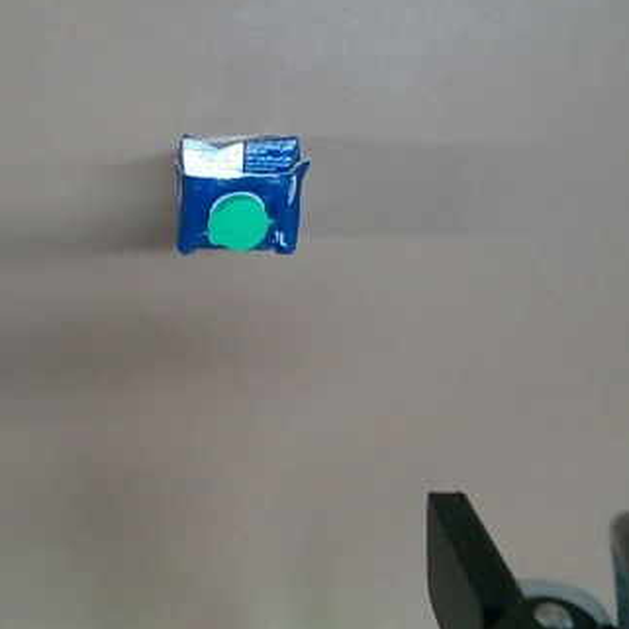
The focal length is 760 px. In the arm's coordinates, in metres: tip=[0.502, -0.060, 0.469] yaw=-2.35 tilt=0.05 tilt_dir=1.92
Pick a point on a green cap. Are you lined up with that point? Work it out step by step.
Green cap: at (238, 226)
Where the gripper would land: (246, 212)
Offset right in the picture ≈ -0.001 m
Offset up in the picture ≈ 0.021 m
Picture right, in the arm's axes = (cos(yaw), sin(yaw)) = (cos(-2.35), sin(-2.35)) = (-0.703, -0.711)
Picture up, in the arm's axes = (-sin(yaw), cos(yaw)) = (0.711, -0.703)
Move = offset right × picture right + offset up × picture up = -0.001 × (-0.703, -0.711) + 0.021 × (0.711, -0.703) = (0.016, -0.014) m
Goal = tip + move = (0.502, -0.060) + (0.016, -0.014) = (0.518, -0.074) m
Distance to move = √(0.016² + (-0.014)²) = 0.021 m
Lined up (within 0.02 m)? 0.021 ≥ 0.02, so no
